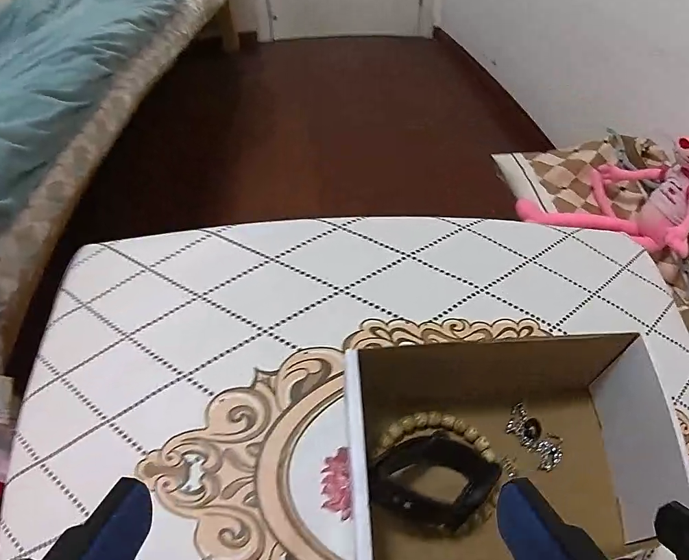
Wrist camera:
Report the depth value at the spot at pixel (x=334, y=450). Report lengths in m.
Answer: The spot at pixel (x=334, y=450) sits 0.230 metres from the camera.
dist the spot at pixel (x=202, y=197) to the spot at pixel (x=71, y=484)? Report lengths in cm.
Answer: The straight-line distance between the spot at pixel (x=202, y=197) and the spot at pixel (x=71, y=484) is 98.5 centimetres.
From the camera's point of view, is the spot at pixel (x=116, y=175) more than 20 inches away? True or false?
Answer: True
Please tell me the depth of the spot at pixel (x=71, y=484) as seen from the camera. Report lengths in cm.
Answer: Along the camera's viewing axis, the spot at pixel (x=71, y=484) is 20.6 centimetres out.
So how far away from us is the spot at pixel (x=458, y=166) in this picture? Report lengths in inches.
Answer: From where the picture was taken, the spot at pixel (x=458, y=166) is about 47.3 inches away.
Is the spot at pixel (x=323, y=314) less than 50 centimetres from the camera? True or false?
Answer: True
